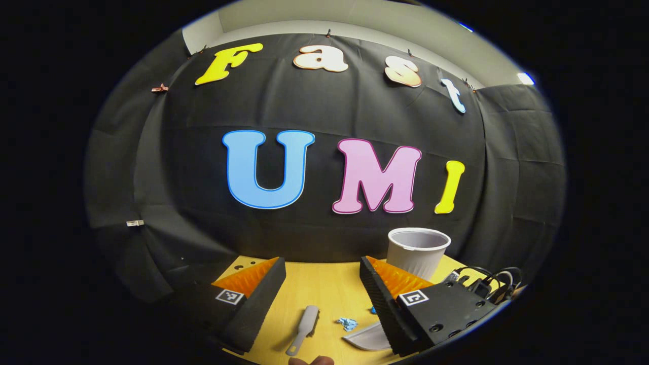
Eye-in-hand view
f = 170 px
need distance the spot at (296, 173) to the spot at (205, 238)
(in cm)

Roughly 49.5cm.

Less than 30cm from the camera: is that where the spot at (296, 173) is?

nope

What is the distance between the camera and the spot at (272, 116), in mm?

It's roughly 467mm from the lens.

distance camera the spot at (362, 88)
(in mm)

It's roughly 488mm from the lens.

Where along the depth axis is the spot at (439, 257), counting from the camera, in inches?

The spot at (439, 257) sits about 14.4in away.

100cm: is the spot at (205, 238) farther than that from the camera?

nope

